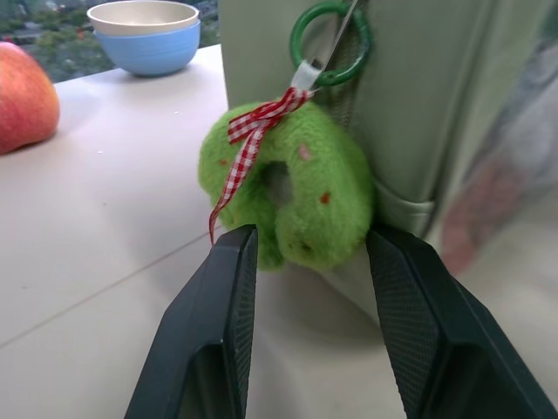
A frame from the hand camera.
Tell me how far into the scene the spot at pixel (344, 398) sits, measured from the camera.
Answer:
That's 126 millimeters.
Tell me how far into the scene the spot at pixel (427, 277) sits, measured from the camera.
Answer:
That's 70 millimeters.
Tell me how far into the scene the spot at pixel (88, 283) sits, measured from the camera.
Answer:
That's 182 millimeters.
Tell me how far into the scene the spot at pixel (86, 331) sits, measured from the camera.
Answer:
That's 158 millimeters.
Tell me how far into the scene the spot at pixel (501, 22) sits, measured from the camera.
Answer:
That's 62 millimeters.
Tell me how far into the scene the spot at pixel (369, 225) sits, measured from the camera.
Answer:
That's 95 millimeters.
